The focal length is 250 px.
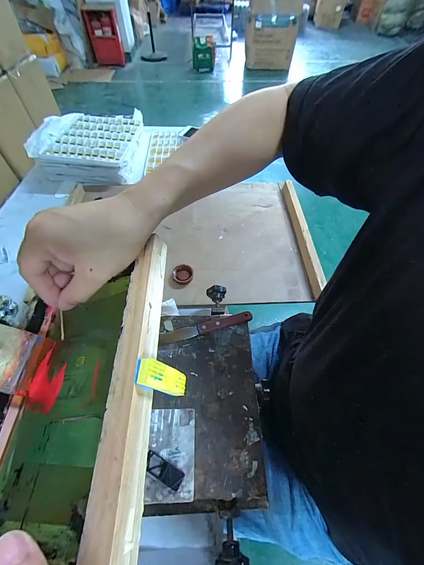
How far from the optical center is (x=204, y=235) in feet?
2.015

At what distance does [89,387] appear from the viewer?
0.242 meters

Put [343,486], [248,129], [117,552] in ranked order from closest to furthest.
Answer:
[117,552] → [248,129] → [343,486]

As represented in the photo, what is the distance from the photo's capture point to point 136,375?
0.638ft

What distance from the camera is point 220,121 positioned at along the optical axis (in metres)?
0.277

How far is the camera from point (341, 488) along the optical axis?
0.360 metres

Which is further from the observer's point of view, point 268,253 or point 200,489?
point 268,253

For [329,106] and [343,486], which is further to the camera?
[343,486]

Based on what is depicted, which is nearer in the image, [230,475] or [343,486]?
[230,475]

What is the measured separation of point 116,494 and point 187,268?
1.390ft

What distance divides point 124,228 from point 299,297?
404 millimetres

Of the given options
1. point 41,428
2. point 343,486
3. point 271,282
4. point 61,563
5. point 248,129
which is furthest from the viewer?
point 271,282

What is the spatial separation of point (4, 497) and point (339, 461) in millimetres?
410

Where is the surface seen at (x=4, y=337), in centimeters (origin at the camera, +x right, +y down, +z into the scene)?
(-21.5, 5.7, 25.5)

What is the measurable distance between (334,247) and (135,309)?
5.232 feet

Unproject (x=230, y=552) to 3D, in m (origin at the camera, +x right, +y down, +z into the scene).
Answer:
(0.021, 0.318, 0.288)

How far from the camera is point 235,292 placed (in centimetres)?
52.4

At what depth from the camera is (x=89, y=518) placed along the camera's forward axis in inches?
6.11

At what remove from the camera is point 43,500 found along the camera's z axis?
0.663ft

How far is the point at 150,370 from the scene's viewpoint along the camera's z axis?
192 millimetres

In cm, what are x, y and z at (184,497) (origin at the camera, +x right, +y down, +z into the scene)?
(-3.2, 25.5, 29.1)

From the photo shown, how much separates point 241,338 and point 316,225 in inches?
55.94

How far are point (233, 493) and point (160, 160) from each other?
2.776ft
